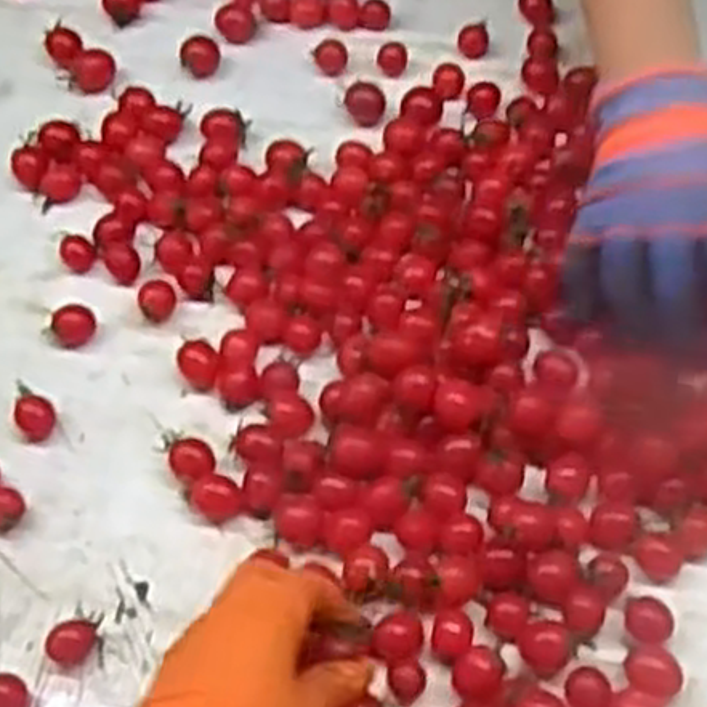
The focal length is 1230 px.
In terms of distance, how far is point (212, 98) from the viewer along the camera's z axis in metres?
0.85

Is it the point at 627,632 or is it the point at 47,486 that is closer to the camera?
the point at 627,632

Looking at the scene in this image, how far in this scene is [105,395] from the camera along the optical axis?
2.375 feet

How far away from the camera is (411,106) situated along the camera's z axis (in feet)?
2.68

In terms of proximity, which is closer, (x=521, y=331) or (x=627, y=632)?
(x=627, y=632)

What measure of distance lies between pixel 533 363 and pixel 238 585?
0.812 ft

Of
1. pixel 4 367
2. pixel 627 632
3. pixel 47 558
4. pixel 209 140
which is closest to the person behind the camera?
pixel 627 632

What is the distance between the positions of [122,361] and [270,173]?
156 millimetres

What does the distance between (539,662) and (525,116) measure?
0.37 m

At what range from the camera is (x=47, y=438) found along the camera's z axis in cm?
70.8

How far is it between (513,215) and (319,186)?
0.12m

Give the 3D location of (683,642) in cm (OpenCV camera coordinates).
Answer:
(16.1, 14.0, 59.9)

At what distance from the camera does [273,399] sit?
691 mm

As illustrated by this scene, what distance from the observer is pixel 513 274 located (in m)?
0.73

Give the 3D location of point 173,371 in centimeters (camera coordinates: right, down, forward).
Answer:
(-10.6, 1.0, 72.9)

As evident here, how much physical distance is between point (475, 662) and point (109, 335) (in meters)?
0.30

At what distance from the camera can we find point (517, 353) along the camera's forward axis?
697 millimetres

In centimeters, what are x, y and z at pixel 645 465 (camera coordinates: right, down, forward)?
(15.2, 5.8, 64.0)

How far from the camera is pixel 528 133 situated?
2.611 ft

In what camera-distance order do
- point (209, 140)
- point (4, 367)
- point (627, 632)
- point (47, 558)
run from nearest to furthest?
point (627, 632), point (47, 558), point (4, 367), point (209, 140)

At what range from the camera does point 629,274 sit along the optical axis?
670mm

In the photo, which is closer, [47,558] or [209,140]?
[47,558]

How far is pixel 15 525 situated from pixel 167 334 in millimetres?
146
